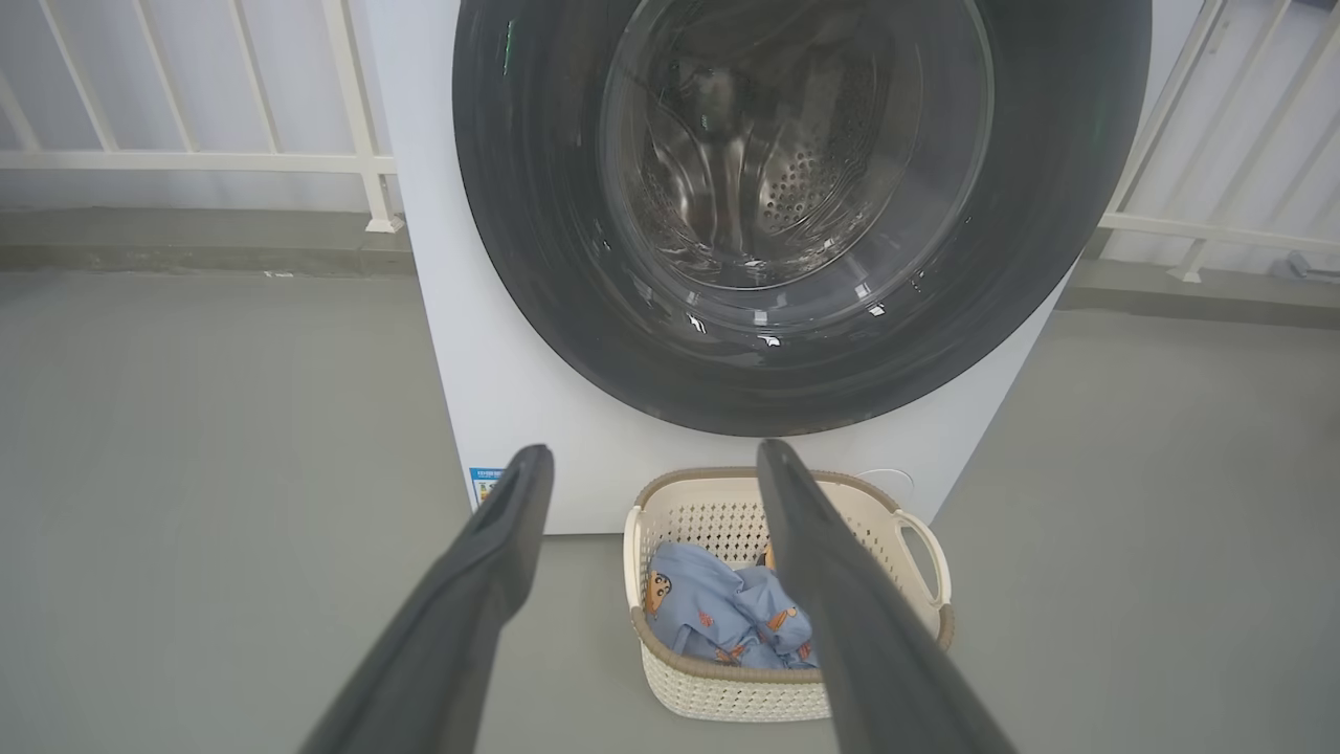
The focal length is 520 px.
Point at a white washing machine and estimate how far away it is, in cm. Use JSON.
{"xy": [895, 148], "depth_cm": 42.4}
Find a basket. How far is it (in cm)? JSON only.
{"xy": [699, 506], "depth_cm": 56.9}
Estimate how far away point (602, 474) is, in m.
0.550
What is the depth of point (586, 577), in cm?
57.8
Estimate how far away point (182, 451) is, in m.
0.663
